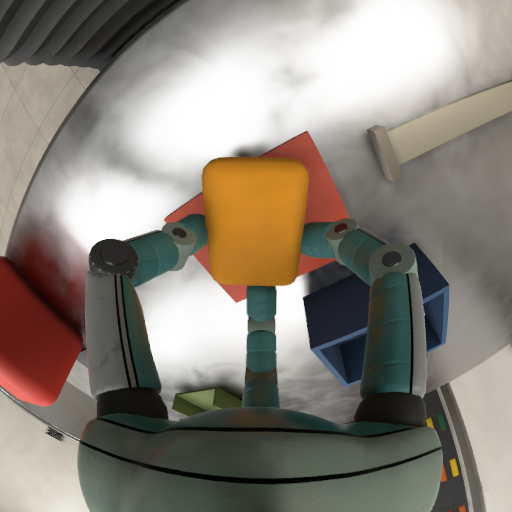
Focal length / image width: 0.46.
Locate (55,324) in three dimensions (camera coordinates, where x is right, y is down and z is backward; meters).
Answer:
(-0.255, 0.087, -0.217)

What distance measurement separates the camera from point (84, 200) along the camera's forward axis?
156mm

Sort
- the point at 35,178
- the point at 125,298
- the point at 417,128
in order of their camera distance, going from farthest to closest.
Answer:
the point at 35,178, the point at 417,128, the point at 125,298

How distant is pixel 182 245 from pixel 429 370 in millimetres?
449

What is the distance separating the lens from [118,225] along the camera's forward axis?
16.9 centimetres

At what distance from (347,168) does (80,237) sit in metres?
0.228

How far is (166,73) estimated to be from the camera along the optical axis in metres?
0.108

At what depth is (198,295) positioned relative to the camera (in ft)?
0.681

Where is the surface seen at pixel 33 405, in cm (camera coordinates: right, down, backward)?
(-189.7, 127.5, -107.9)

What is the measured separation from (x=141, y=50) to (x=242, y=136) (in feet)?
0.302

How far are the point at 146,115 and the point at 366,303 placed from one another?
7.88 inches

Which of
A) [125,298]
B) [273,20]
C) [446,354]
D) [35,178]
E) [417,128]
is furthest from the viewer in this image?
[446,354]

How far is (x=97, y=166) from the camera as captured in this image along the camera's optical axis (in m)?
0.141

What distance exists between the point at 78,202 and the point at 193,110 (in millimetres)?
124

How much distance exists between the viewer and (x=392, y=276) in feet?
0.217

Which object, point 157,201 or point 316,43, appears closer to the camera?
point 316,43

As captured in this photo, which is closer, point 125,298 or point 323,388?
point 125,298

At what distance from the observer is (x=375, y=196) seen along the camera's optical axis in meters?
0.150

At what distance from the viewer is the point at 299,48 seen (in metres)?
0.099

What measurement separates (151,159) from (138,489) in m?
0.165

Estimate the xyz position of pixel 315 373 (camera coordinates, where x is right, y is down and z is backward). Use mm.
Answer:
(80, 158, -285)

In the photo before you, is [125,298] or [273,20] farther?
[273,20]

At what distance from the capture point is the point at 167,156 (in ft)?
0.458
